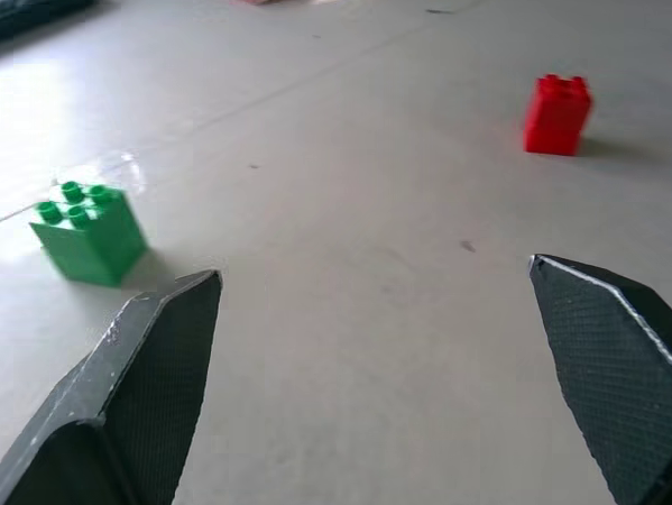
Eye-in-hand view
Q1. what depth is the point at (245, 189) at
A1. approximately 25.9 cm

Q2. Can you tell if the point at (163, 328) is more than 10 cm away from the camera?
A2. no

Q3. the depth at the point at (281, 258)?
A3. approximately 21.6 cm

Q4. What depth does the camera see the point at (174, 332) at?
A4. approximately 7.5 cm

Q5. The point at (26, 387) vs the point at (438, 230), which is nearer the lens?
A5. the point at (26, 387)

Q6. Could you work out the distance between the point at (163, 328) and the point at (281, 258)?
A6. approximately 14.5 cm

Q7. From the camera, how far is the point at (288, 98)?
A7. approximately 34.5 cm

Q8. What's the straight distance from the point at (245, 189) over to the point at (438, 230)?
A8. approximately 11.3 cm

